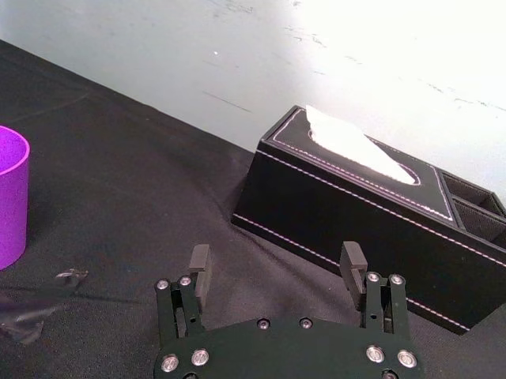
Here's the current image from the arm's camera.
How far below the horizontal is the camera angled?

33 deg

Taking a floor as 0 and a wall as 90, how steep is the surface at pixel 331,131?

28 deg

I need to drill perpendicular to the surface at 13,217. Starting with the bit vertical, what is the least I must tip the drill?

82 deg

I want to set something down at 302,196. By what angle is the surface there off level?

89 deg

